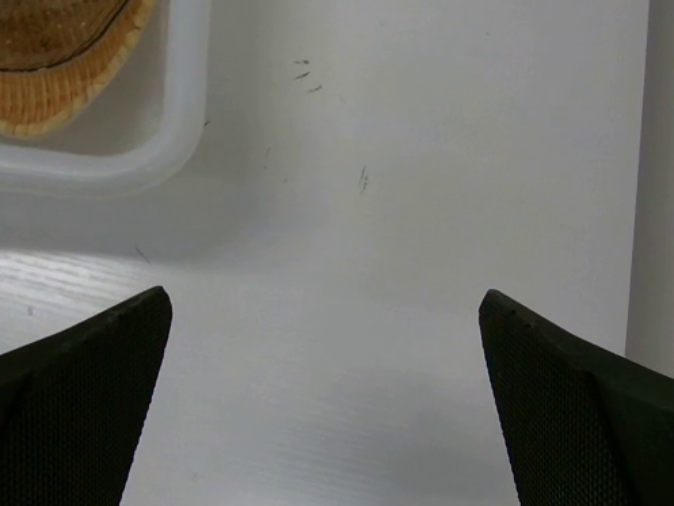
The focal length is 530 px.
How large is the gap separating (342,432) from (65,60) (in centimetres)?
29.2

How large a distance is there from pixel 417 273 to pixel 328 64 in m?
0.170

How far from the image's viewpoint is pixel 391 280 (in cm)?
38.2

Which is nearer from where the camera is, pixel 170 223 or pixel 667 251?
pixel 170 223

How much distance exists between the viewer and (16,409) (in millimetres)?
81

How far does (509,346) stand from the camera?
4.80 inches

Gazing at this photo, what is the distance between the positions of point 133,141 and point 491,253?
26.9 centimetres

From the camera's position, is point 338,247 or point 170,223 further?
point 338,247

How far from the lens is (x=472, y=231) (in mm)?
403

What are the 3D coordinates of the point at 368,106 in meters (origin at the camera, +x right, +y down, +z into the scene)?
(0.024, -0.111, 0.399)

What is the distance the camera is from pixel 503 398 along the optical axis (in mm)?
126

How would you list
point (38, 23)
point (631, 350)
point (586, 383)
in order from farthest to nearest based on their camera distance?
1. point (631, 350)
2. point (38, 23)
3. point (586, 383)

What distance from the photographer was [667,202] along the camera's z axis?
43.5 centimetres

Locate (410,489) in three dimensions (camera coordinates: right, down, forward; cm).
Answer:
(4.9, 15.9, 36.3)

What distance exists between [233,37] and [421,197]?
181 mm

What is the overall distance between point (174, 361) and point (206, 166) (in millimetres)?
131

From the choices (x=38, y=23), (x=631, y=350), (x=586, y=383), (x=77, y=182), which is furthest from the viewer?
(x=631, y=350)

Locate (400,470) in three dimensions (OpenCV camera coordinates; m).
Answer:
(0.043, 0.146, 0.363)

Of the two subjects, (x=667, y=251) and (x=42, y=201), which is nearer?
(x=42, y=201)

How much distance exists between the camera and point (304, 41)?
39.5 cm

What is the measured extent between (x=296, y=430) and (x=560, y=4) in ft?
1.370

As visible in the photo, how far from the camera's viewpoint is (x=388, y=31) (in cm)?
41.3

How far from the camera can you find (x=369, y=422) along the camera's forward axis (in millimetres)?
363
